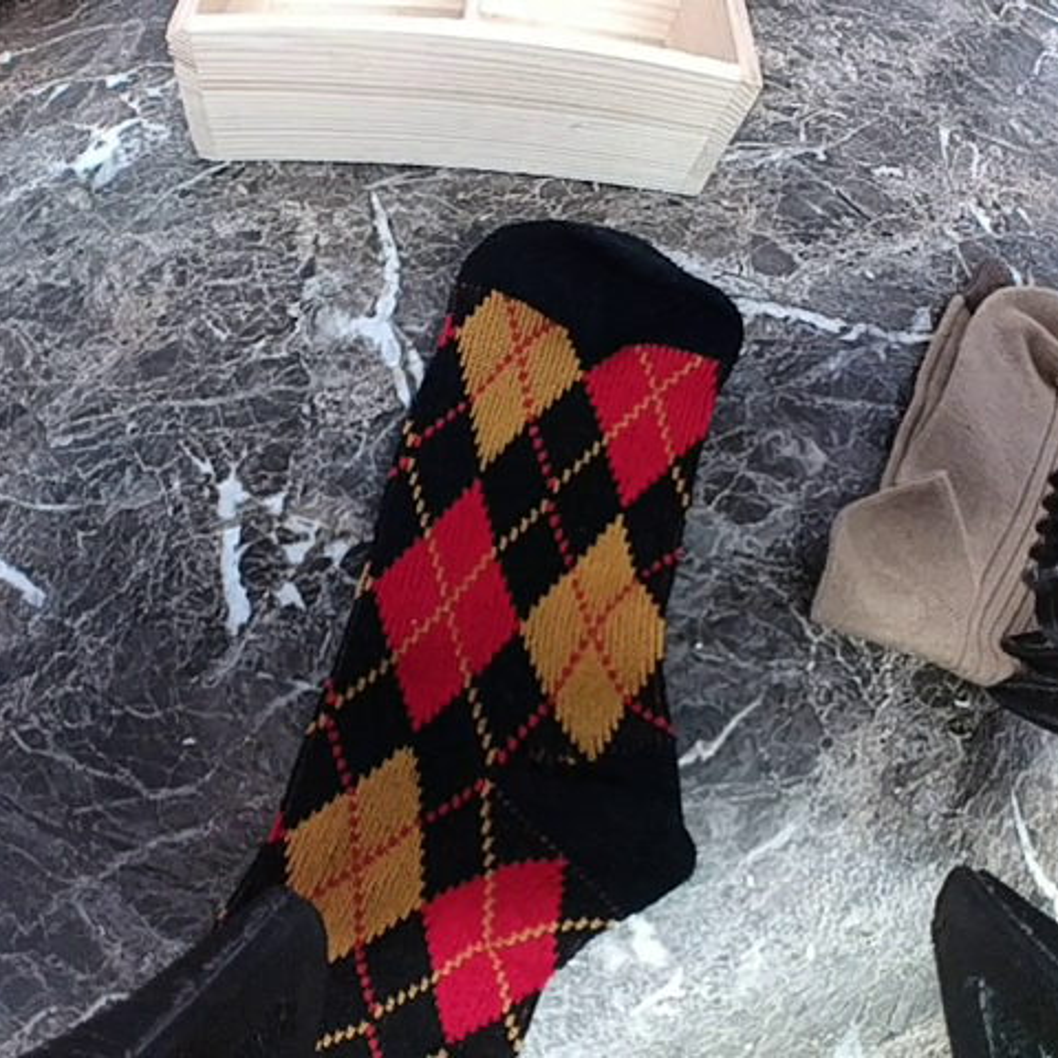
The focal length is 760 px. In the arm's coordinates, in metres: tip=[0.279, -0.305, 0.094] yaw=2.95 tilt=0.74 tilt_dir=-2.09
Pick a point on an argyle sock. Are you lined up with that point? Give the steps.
Argyle sock: at (483, 805)
Where the gripper would land, going straight down: (544, 861)
Error right in the picture ≈ -0.012 m
Error up in the picture ≈ 0.012 m
Picture right, in the arm's axes = (cos(yaw), sin(yaw)) = (cos(2.95), sin(2.95)) = (-0.982, 0.190)
Picture up, in the arm's axes = (-sin(yaw), cos(yaw)) = (-0.190, -0.982)
Move = error right · picture right + error up · picture up = -0.012 · (-0.982, 0.190) + 0.012 · (-0.190, -0.982) = (0.010, -0.014) m
New position = tip + move = (0.279, -0.305) + (0.010, -0.014) = (0.289, -0.319) m
Length of the move = √(0.010² + (-0.014)²) = 0.017 m
Lined up (within 0.02 m)? 0.017 < 0.02, so yes
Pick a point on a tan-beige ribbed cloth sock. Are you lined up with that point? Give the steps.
Tan-beige ribbed cloth sock: at (1017, 397)
Where the gripper would land, going straight down: (544, 861)
Error right in the picture ≈ 0.159 m
Error up in the picture ≈ 0.130 m
Picture right, in the arm's axes = (cos(yaw), sin(yaw)) = (cos(2.95), sin(2.95)) = (-0.982, 0.190)
Picture up, in the arm's axes = (-sin(yaw), cos(yaw)) = (-0.190, -0.982)
Move = error right · picture right + error up · picture up = 0.159 · (-0.982, 0.190) + 0.130 · (-0.190, -0.982) = (-0.181, -0.097) m
New position = tip + move = (0.279, -0.305) + (-0.181, -0.097) = (0.098, -0.402) m
Length of the move = √((-0.181)² + (-0.097)²) = 0.205 m
Lined up (within 0.02 m)? 0.205 ≥ 0.02, so no
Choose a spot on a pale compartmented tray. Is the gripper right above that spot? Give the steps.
Pale compartmented tray: at (629, 93)
Where the gripper would land, going straight down: (544, 861)
Error right in the picture ≈ 0.015 m
Error up in the picture ≈ 0.190 m
Picture right, in the arm's axes = (cos(yaw), sin(yaw)) = (cos(2.95), sin(2.95)) = (-0.982, 0.190)
Picture up, in the arm's axes = (-sin(yaw), cos(yaw)) = (-0.190, -0.982)
Move = error right · picture right + error up · picture up = 0.015 · (-0.982, 0.190) + 0.190 · (-0.190, -0.982) = (-0.051, -0.184) m
New position = tip + move = (0.279, -0.305) + (-0.051, -0.184) = (0.228, -0.489) m
Length of the move = √((-0.051)² + (-0.184)²) = 0.191 m
Lined up (within 0.02 m)? 0.191 ≥ 0.02, so no
